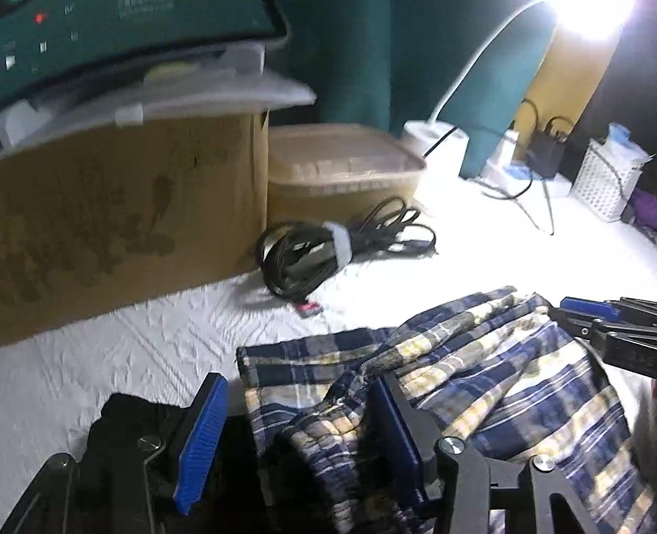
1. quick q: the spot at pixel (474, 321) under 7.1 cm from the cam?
No
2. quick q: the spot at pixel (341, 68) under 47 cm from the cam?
Yes
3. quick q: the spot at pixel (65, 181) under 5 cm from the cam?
No
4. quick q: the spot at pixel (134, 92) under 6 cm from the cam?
No
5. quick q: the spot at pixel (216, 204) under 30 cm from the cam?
Yes
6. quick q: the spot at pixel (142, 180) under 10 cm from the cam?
No
